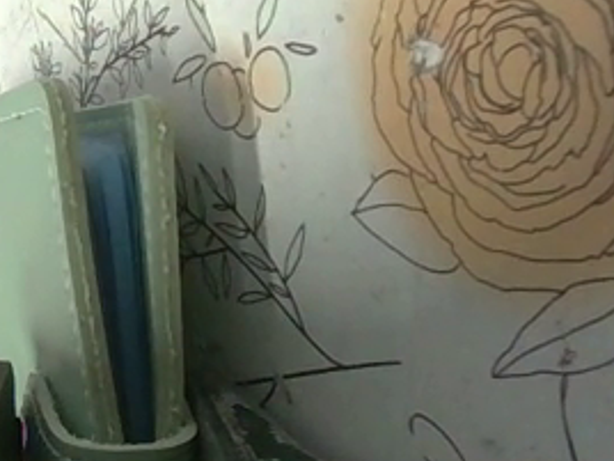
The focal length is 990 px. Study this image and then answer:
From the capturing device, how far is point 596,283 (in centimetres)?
9.6

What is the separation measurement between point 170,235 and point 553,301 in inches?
2.08

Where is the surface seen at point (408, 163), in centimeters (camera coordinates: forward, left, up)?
(11.1, -1.0, 0.7)

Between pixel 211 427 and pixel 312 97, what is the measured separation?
0.04 m

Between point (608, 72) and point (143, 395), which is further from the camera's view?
point (143, 395)

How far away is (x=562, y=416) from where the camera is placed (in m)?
0.10

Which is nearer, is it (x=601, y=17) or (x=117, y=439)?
(x=601, y=17)

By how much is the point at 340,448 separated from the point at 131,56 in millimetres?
67

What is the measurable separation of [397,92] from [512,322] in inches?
1.06

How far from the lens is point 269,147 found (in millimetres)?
129

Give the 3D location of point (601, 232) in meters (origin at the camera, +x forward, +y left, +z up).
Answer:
(0.095, -0.025, 0.000)

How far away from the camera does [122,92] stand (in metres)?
0.15

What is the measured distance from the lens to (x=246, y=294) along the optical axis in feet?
0.45

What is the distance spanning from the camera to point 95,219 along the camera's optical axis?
13.5 cm

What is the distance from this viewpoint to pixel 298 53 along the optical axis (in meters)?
0.12

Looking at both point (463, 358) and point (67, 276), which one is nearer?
point (463, 358)

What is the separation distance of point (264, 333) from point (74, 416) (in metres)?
0.03

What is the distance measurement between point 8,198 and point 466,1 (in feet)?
0.25

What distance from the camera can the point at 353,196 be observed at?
119mm

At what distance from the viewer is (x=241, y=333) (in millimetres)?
141

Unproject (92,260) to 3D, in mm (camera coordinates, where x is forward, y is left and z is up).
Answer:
(131, 29, -4)
